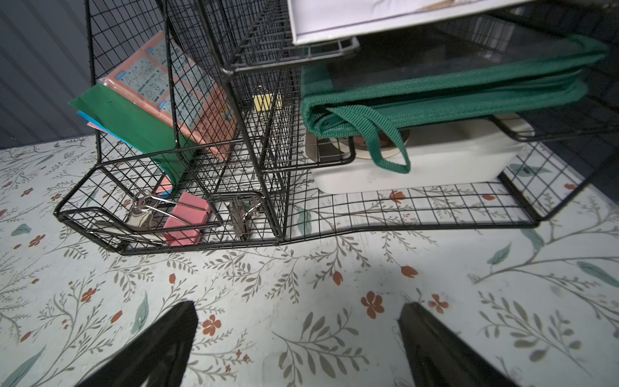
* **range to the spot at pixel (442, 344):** 7 centimeters
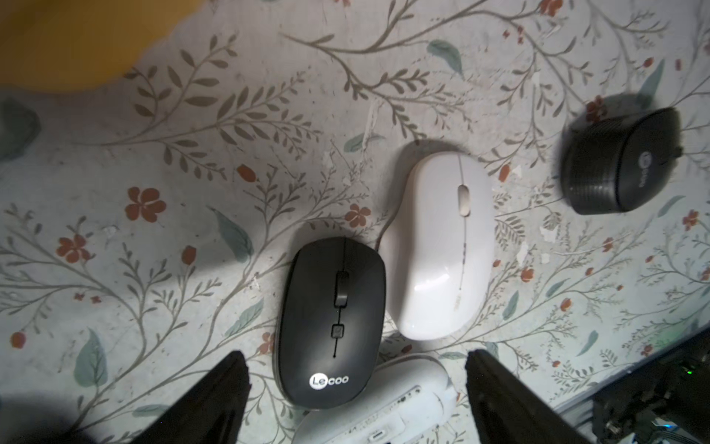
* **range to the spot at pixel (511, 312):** 19 centimeters
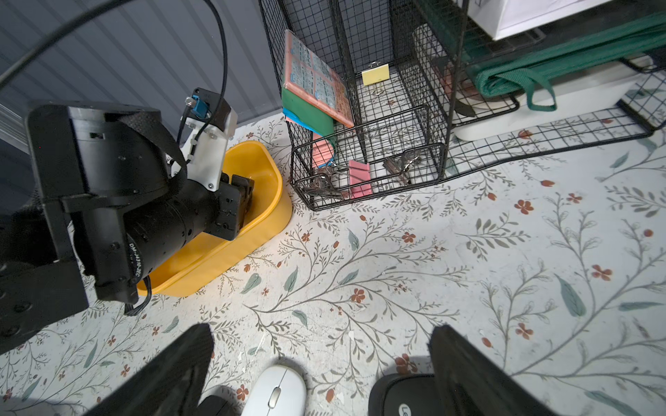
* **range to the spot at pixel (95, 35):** 43 centimeters
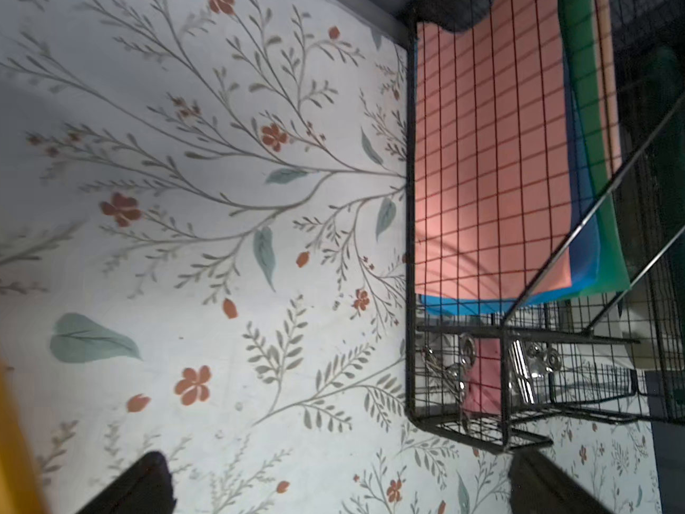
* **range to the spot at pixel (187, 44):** 18 centimeters
